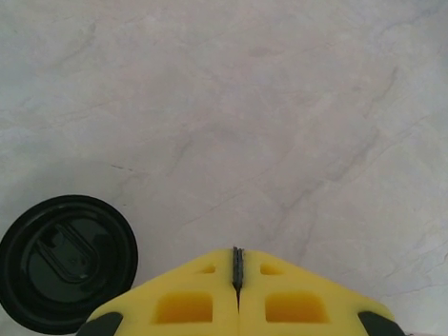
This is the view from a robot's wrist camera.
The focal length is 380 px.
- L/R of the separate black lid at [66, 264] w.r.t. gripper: left
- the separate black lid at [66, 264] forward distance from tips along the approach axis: 12.9 centimeters
